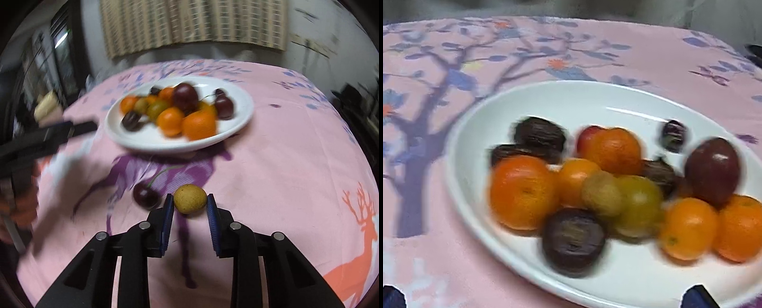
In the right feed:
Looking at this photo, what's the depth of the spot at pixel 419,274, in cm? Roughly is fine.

18 cm

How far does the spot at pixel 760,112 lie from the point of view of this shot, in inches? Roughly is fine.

17 in

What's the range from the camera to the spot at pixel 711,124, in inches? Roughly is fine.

13 in

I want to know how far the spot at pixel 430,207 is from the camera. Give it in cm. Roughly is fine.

22 cm

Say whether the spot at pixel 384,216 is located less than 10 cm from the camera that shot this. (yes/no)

no

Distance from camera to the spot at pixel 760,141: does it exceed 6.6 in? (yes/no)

yes

